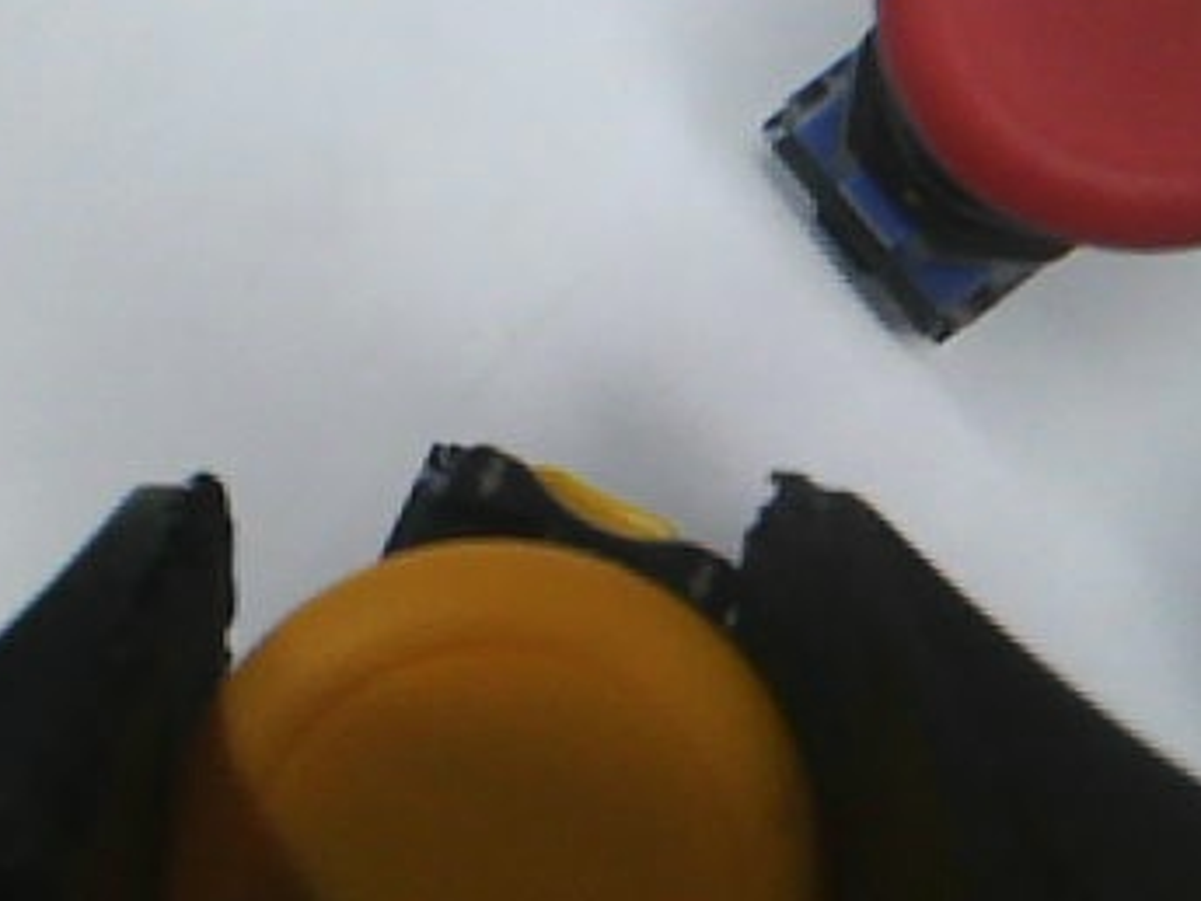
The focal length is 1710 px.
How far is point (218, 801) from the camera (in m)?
0.103
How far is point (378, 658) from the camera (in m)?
0.103
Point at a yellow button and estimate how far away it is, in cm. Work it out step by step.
Location: (494, 832)
Edge pixels: (176, 834), (811, 834)
Span in the image = 811 − 176 = 635 px
Actual span ≈ 3.8 cm
Depth = focal length × actual span ÷ span in the image = 1710 × 3.8 ÷ 635 = 10.2 cm
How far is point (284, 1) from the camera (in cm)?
20.8
